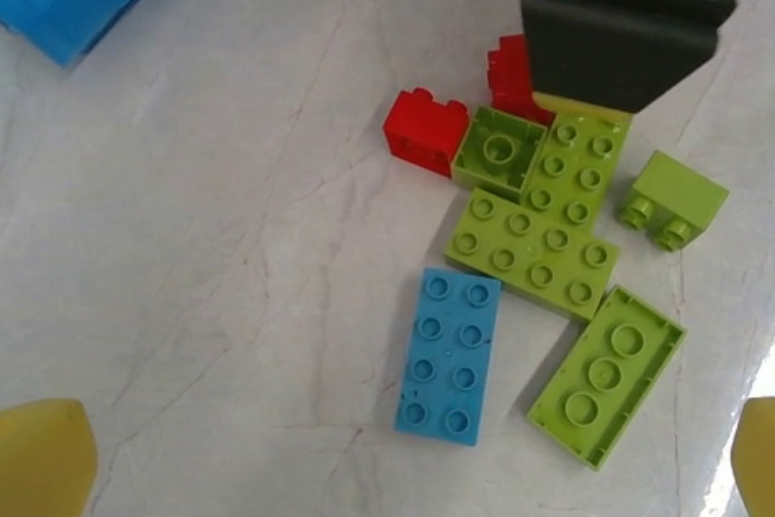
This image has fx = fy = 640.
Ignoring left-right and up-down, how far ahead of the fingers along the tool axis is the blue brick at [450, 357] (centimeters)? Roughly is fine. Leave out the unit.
13

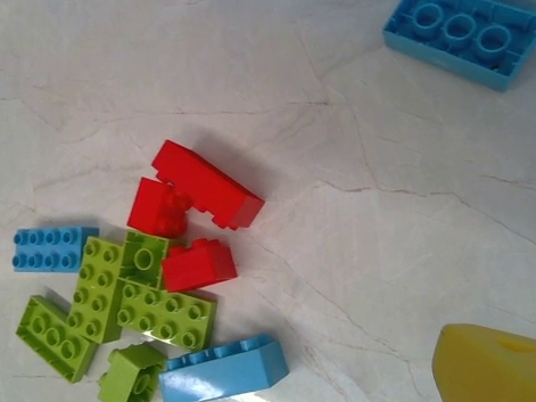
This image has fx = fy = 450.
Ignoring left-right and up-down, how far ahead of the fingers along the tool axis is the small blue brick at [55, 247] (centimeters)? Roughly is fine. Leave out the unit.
19

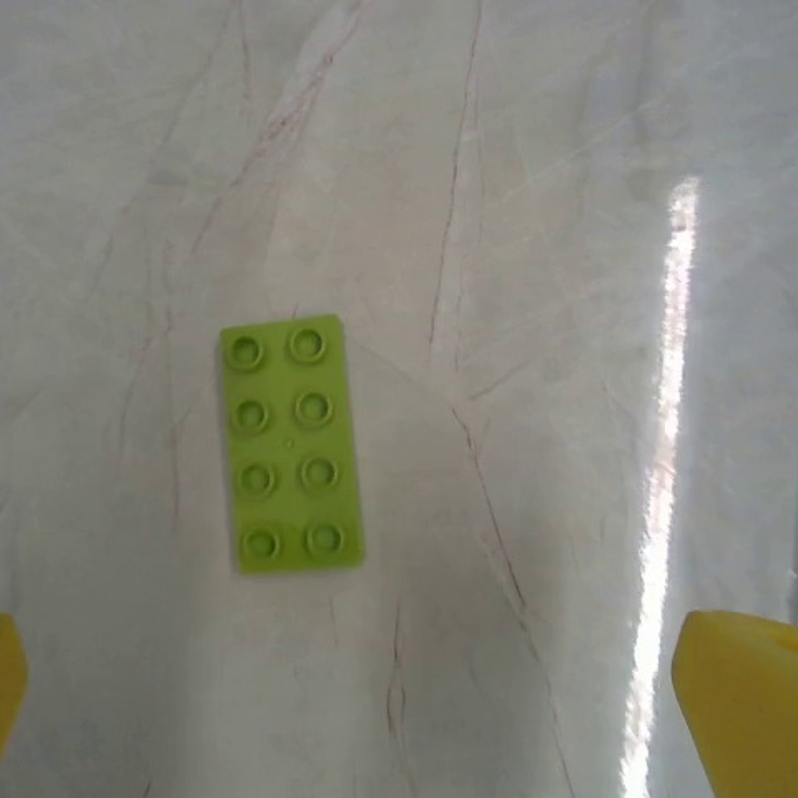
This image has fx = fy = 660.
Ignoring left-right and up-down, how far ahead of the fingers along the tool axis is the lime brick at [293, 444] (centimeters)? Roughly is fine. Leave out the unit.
7

